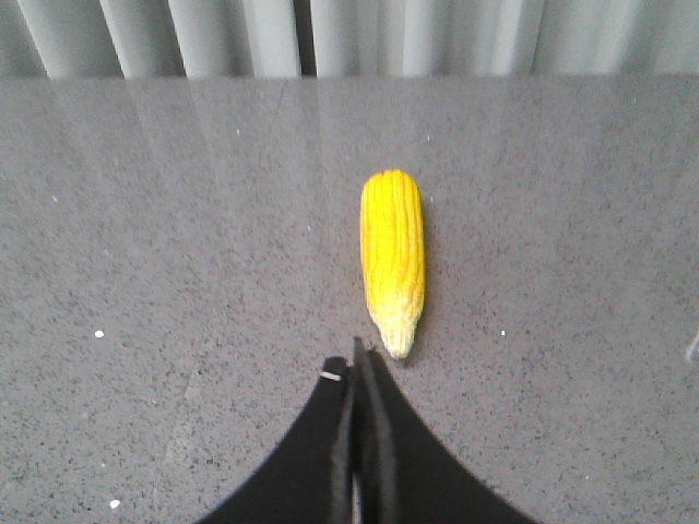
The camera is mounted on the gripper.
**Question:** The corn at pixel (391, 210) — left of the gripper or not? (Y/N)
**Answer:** N.

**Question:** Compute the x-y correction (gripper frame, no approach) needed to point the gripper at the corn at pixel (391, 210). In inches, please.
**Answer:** Go 1.2 inches right and 1.9 inches down.

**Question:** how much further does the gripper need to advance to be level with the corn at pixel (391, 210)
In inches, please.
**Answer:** Close to 12.3 inches.

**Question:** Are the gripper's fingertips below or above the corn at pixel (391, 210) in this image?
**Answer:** The gripper's fingertips appear below the corn at pixel (391, 210) in the image.

